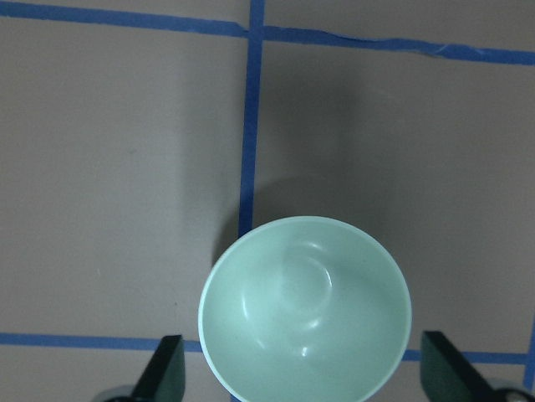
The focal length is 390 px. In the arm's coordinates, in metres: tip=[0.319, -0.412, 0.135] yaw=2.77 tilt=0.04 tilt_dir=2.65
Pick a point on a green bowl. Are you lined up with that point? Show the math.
Green bowl: pixel (305, 314)
Spot straight below the gripper: (280, 259)
Gap right in the image: about 0.018 m
Gap up in the image: about -0.044 m
Image right, in the arm's axes = (cos(yaw), sin(yaw)) = (cos(2.77), sin(2.77)) = (-0.932, 0.363)
Image up, in the arm's axes = (-sin(yaw), cos(yaw)) = (-0.363, -0.932)
Move = gap right * image right + gap up * image up = 0.018 * (-0.932, 0.363) + (-0.044) * (-0.363, -0.932) = (-0.001, 0.048) m
Target = tip + move = (0.319, -0.412) + (-0.001, 0.048) = (0.318, -0.364) m
Distance to move = sqrt((-0.001)^2 + 0.048^2) = 0.048 m
Lined up (within 0.02 m)? 0.048 >= 0.02, so no
